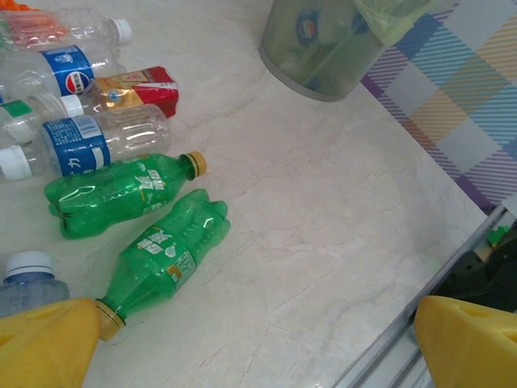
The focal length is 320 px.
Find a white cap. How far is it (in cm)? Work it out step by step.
Pixel: (26, 262)
Endpoints: (27, 251), (29, 271)
Apparent span = sqrt((29 - 27)**2 + (271 - 251)**2) = 20 px
Real span ~ 1.6 cm
Depth = focal length * real span / apparent span = 320 * 1.6 / 20 = 25.6 cm
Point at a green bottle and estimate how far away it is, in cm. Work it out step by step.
Pixel: (157, 264)
Endpoints: (135, 240), (178, 287)
Apparent span = sqrt((178 - 135)**2 + (287 - 240)**2) = 64 px
Real span ~ 5.6 cm
Depth = focal length * real span / apparent span = 320 * 5.6 / 64 = 28.0 cm
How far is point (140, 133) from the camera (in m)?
0.336
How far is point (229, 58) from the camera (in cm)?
57.7
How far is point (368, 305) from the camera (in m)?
0.393
